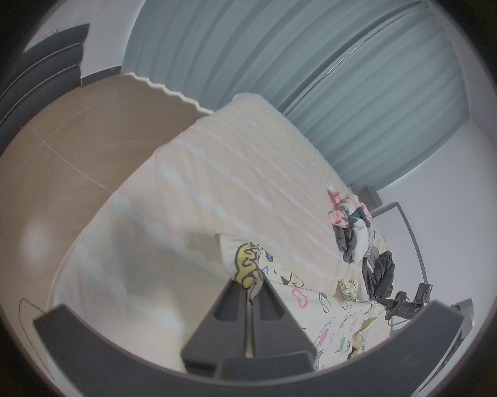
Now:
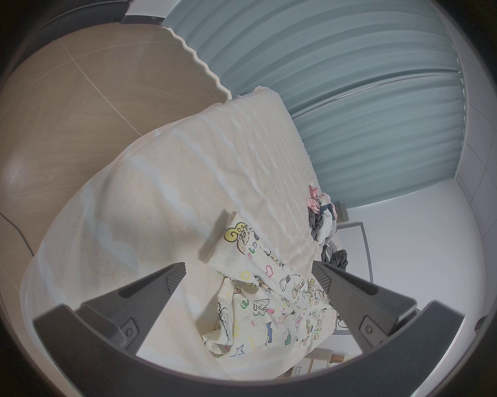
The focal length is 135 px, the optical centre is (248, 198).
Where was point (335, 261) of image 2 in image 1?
[380, 270]
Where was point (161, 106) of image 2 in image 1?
[138, 157]
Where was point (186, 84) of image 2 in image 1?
[161, 122]
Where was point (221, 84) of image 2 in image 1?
[201, 107]
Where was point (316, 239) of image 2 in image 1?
[352, 261]
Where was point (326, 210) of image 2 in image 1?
[357, 220]
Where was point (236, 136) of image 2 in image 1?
[170, 200]
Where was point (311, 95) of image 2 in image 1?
[295, 83]
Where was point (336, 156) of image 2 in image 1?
[348, 139]
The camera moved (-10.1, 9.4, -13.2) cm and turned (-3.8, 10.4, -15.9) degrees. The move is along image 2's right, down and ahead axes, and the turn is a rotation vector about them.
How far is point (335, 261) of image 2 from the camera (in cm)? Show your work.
In image 1: (380, 270)
Lens distortion: too large to triangulate
Depth ≈ 74.3 cm
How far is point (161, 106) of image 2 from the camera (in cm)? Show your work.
In image 1: (138, 157)
Lens distortion: too large to triangulate
Depth ≈ 56.7 cm
